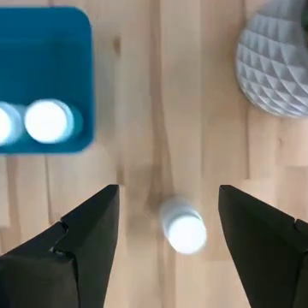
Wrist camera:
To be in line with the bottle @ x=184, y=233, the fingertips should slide 2.2 centimetres to the right.
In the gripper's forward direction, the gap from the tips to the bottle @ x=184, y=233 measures 11.9 centimetres.
